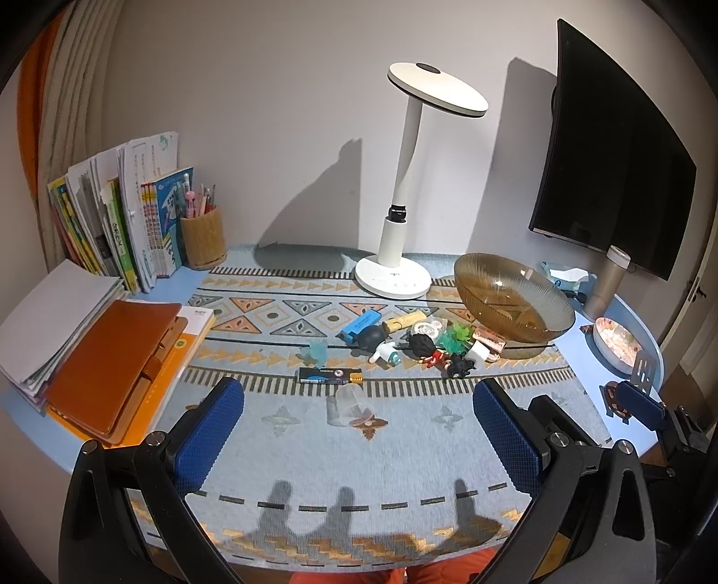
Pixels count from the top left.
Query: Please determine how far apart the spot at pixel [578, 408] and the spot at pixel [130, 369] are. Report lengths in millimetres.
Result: 649 millimetres
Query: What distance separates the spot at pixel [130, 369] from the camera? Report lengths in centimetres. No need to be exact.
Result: 25 centimetres
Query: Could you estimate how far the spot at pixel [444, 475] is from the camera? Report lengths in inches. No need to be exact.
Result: 10 inches
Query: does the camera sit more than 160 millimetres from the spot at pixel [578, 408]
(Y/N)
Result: Y
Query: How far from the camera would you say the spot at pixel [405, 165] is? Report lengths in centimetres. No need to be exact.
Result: 46 centimetres
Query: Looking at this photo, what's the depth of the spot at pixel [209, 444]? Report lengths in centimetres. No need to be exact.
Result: 8 centimetres
